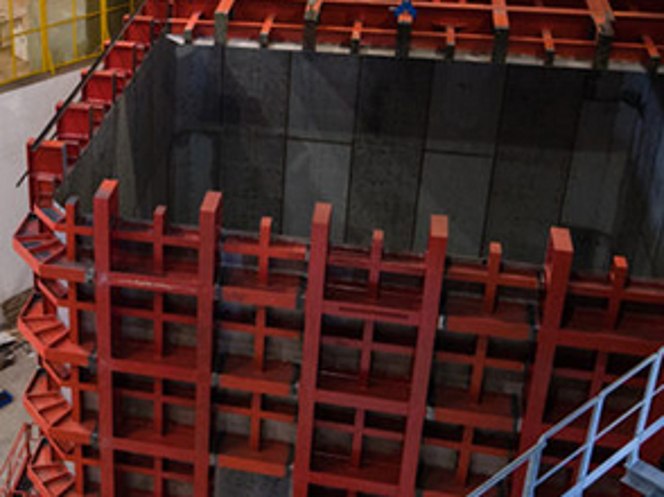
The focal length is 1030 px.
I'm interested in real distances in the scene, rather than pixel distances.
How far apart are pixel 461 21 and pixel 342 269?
336 centimetres

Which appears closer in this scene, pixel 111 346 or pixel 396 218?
pixel 111 346

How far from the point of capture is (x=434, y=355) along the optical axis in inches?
374

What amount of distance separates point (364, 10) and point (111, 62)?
2920mm

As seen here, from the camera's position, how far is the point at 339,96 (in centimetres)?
1453

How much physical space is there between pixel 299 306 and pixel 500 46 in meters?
3.40

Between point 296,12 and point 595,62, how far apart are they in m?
3.06

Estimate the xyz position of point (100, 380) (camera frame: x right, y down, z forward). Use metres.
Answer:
(-2.26, 1.30, 9.94)

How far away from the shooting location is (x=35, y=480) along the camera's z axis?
11290 millimetres

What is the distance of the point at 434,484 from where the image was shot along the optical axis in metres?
10.2

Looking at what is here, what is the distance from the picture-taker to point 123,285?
9376mm

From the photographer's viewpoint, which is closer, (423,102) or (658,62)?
(658,62)

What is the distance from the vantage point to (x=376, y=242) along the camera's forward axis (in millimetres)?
9214

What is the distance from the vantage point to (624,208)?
48.1ft

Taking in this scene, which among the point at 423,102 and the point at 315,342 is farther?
the point at 423,102

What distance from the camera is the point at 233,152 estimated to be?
1494cm

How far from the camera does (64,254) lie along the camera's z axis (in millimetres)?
9671

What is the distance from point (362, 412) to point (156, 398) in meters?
1.97

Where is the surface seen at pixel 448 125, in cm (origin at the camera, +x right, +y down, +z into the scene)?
(156, -171, 1455)

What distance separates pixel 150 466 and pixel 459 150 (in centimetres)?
650

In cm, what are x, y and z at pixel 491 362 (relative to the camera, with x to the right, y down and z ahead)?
(134, 97, 949)
